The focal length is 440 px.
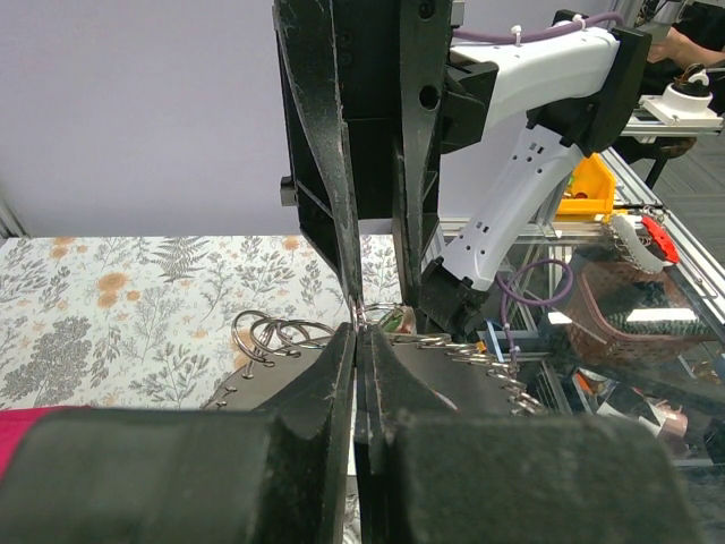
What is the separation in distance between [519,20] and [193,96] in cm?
51.3

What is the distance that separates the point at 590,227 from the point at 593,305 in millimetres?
223

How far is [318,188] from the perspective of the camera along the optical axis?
0.618 ft

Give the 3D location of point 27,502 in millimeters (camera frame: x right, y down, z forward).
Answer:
(-23, 15, 29)

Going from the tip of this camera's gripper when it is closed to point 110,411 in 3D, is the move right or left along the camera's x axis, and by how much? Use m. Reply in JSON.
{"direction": "left", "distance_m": 0.016}

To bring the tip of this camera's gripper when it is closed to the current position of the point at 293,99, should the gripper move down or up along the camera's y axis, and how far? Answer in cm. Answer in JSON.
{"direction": "up", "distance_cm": 9.3}

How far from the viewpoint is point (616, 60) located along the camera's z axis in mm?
411

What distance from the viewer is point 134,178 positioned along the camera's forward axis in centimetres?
78.5

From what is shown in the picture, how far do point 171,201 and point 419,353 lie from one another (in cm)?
78.7

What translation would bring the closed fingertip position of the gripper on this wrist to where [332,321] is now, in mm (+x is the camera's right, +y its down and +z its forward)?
(-47, 48, 530)

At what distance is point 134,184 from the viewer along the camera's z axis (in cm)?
79.2

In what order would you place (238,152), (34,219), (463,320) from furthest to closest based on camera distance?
(34,219) > (238,152) > (463,320)

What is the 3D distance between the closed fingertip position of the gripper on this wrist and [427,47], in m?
0.110

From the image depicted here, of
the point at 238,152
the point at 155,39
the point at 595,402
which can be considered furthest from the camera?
the point at 238,152

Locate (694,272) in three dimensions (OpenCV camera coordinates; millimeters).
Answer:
(598, -10, 790)

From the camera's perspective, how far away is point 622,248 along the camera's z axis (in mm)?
825

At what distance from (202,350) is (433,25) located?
22.45 inches

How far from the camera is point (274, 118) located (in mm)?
726

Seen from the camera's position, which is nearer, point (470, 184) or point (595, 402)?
point (595, 402)

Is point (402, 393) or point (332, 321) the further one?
point (332, 321)

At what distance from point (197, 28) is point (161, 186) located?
0.946ft

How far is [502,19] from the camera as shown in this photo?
0.645 m

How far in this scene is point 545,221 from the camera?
2.860 ft

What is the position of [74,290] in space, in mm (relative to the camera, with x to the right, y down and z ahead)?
(-472, 21, 706)

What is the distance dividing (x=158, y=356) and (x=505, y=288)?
21.30 inches

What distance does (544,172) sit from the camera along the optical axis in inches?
19.36

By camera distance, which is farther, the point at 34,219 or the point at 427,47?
the point at 34,219
